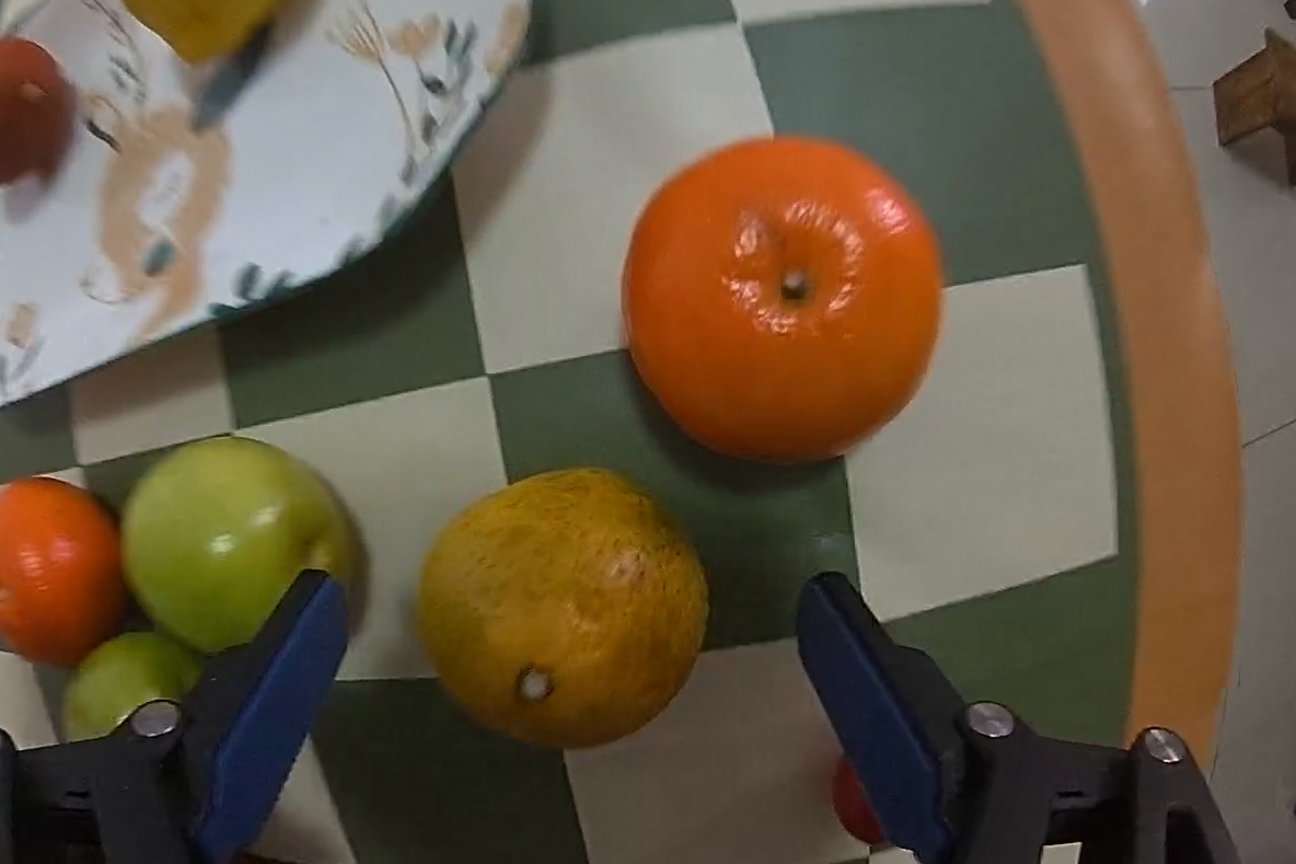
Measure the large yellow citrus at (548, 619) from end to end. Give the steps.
Actual size ~ 5.2 cm
Opposite edges: (439, 674), (690, 548)
Apparent size = sqrt((690 - 439)**2 + (674 - 548)**2) = 281 px
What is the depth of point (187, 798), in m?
0.061
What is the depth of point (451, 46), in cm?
15.1
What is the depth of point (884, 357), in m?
0.104
